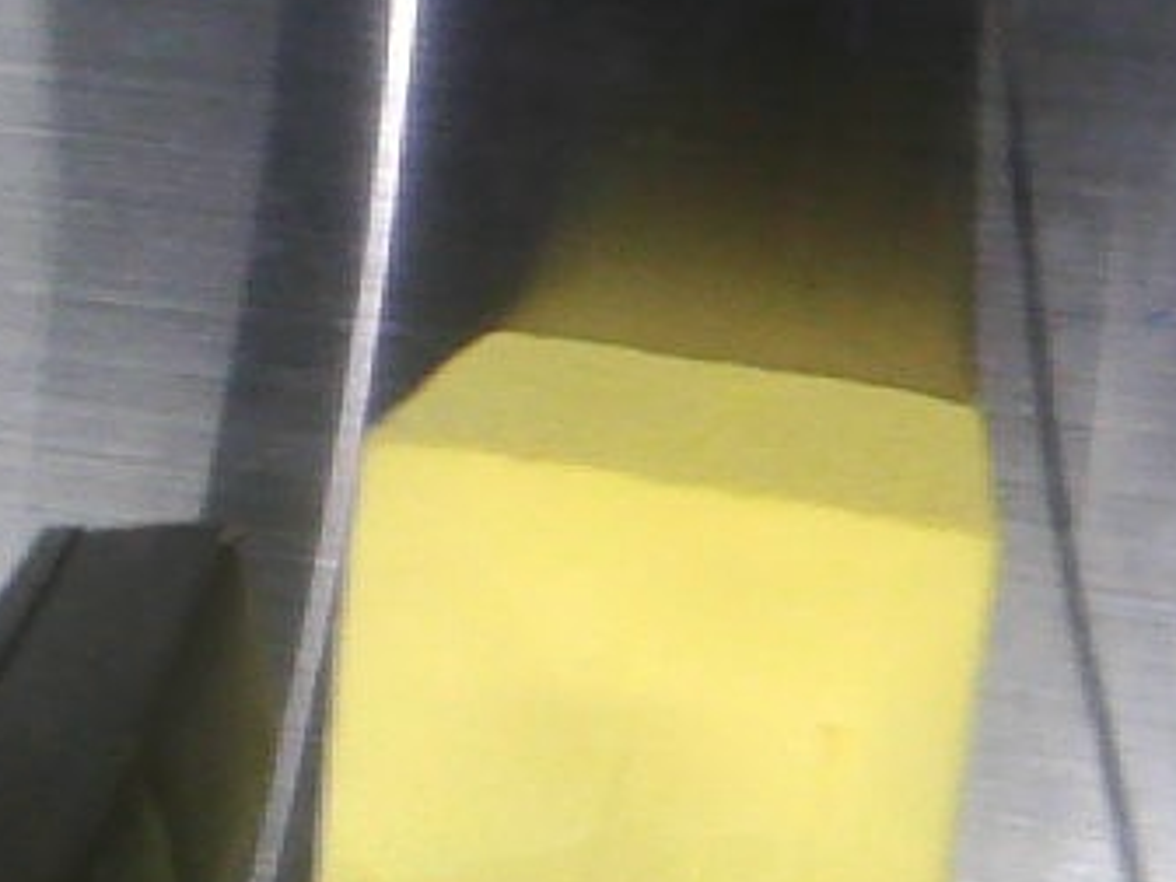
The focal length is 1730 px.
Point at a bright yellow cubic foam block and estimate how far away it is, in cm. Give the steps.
Pixel: (670, 603)
Opposite edges: (338, 703), (960, 776)
Size in pixels = √((960 − 338)² + (776 − 703)²) = 626 px
Physical size ≈ 5.7 cm
Distance from the camera = focal length × physical size / size in pixels = 1730 × 5.7 / 626 = 15.8 cm
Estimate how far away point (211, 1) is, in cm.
21.0
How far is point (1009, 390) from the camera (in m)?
0.203
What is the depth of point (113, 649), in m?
0.094
